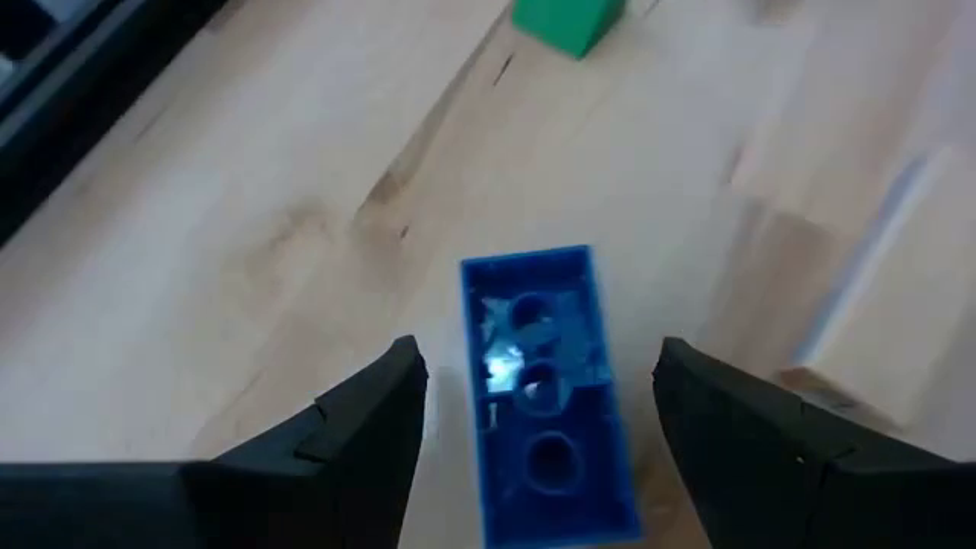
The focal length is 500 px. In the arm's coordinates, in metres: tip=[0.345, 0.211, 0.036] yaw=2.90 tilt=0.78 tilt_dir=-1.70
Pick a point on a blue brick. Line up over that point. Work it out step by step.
Blue brick: at (543, 388)
Spot straight below the gripper: (538, 368)
Error right in the picture ≈ 0.001 m
Error up in the picture ≈ -0.004 m
Picture right, in the arm's axes = (cos(yaw), sin(yaw)) = (cos(2.90), sin(2.90)) = (-0.971, 0.239)
Picture up, in the arm's axes = (-sin(yaw), cos(yaw)) = (-0.239, -0.971)
Move = error right × picture right + error up × picture up = 0.001 × (-0.971, 0.239) + (-0.004) × (-0.239, -0.971) = (0.000, 0.004) m
New position = tip + move = (0.345, 0.211) + (0.000, 0.004) = (0.345, 0.215) m
Length of the move = √(0.000² + 0.004²) = 0.004 m
Already lined up (within 0.02 m)? 0.004 < 0.02, so yes
